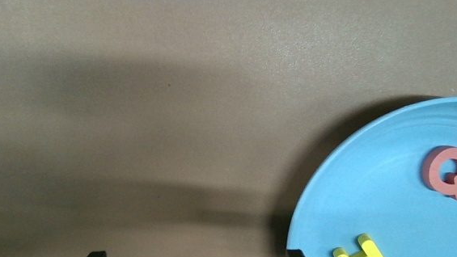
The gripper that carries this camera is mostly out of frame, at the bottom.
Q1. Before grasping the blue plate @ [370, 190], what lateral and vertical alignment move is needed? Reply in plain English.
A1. Slide 11.6 cm to the right and 2.0 cm up.

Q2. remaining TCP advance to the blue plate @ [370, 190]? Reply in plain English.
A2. 5.2 cm along the approach axis.

